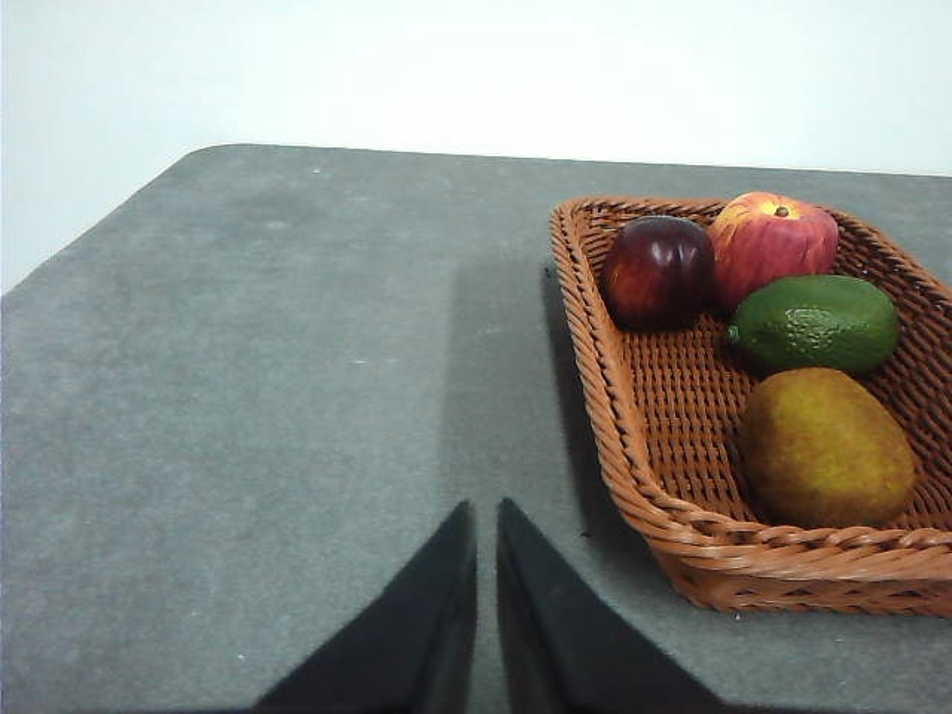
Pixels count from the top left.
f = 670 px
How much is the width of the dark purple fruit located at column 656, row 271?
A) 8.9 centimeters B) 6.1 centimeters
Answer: B)
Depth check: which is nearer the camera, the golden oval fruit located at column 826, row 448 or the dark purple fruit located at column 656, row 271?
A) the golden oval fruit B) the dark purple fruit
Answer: A)
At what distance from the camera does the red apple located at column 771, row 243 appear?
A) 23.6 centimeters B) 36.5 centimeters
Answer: B)
